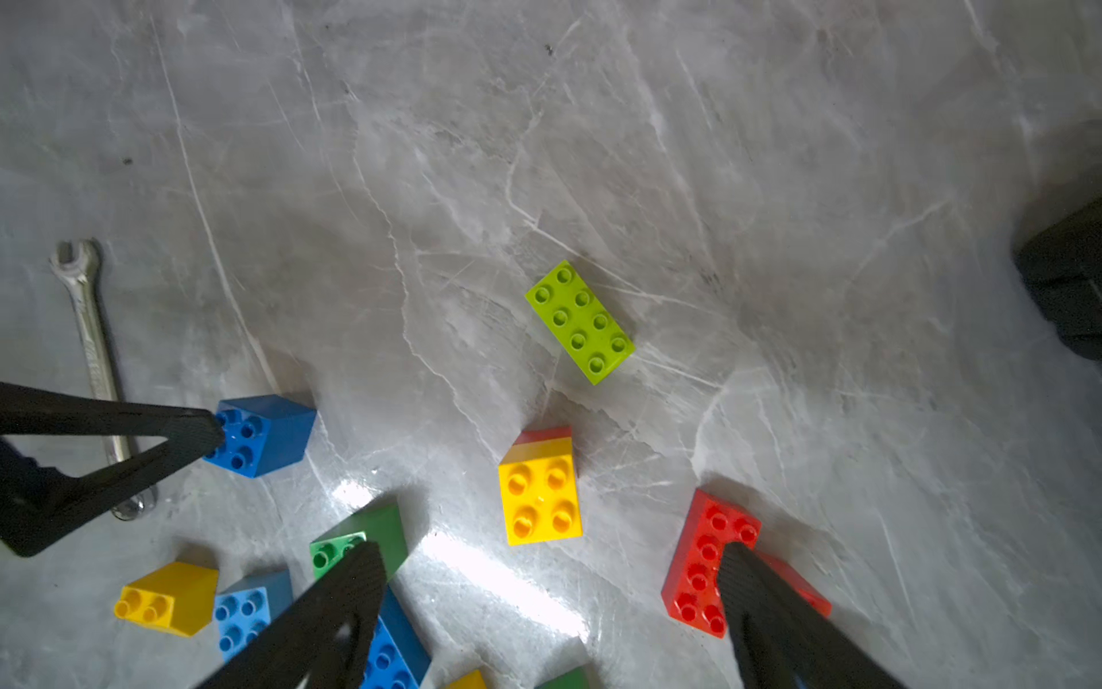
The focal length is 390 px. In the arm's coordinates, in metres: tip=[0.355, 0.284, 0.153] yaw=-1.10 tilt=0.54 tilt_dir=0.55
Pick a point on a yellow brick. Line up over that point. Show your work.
Yellow brick: pixel (537, 467)
Going straight down, the gripper lands at: (558, 488)
Gap right in the picture ~ -0.009 m
Gap up in the picture ~ 0.007 m
Picture right, in the arm's axes = (cos(yaw), sin(yaw)) = (cos(-1.10), sin(-1.10)) = (0.454, -0.891)
Picture up, in the arm's axes = (-sin(yaw), cos(yaw)) = (0.891, 0.454)
Move = gap right * picture right + gap up * picture up = -0.009 * (0.454, -0.891) + 0.007 * (0.891, 0.454) = (0.002, 0.011) m
New position = tip + move = (0.355, 0.284) + (0.002, 0.011) = (0.357, 0.295) m
Distance to move = sqrt(0.002**2 + 0.011**2) = 0.011 m
Lined up already (within 0.02 m)? 0.011 < 0.02, so yes
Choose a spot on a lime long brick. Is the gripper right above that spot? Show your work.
Lime long brick: pixel (564, 302)
Going straight down, the gripper lands at: (558, 488)
Gap right in the picture ~ 0.001 m
Gap up in the picture ~ 0.080 m
Picture right, in the arm's axes = (cos(yaw), sin(yaw)) = (cos(-1.10), sin(-1.10)) = (0.454, -0.891)
Picture up, in the arm's axes = (-sin(yaw), cos(yaw)) = (0.891, 0.454)
Move = gap right * picture right + gap up * picture up = 0.001 * (0.454, -0.891) + 0.080 * (0.891, 0.454) = (0.072, 0.035) m
New position = tip + move = (0.355, 0.284) + (0.072, 0.035) = (0.427, 0.319) m
Distance to move = sqrt(0.072**2 + 0.035**2) = 0.080 m
Lined up (within 0.02 m)? 0.080 >= 0.02, so no
